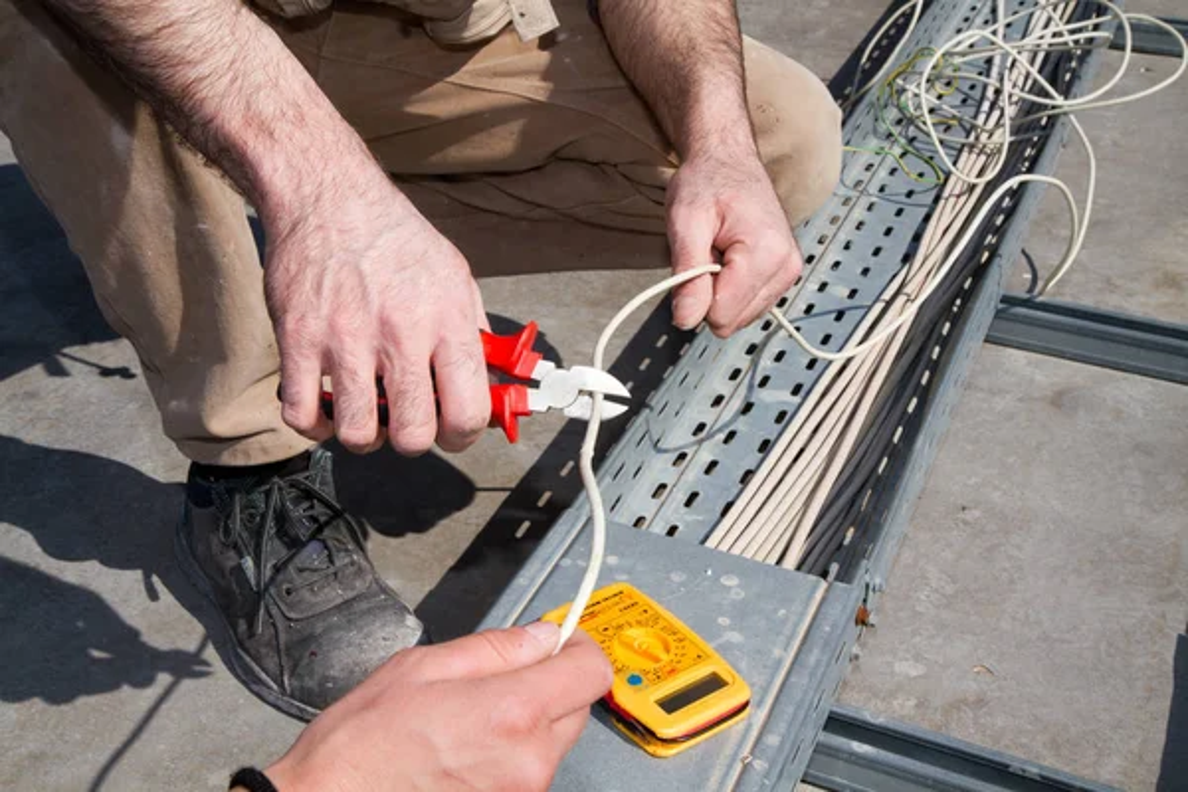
the yellow multimeter depth value (feet):
3.8
distance from camera to the dirty shoe (feet):
4.7
distant one of point 923,198, the red wire cutter:
point 923,198
point 927,565 observed depth (feet):
5.0
depth of point 977,515 (feet):
5.1
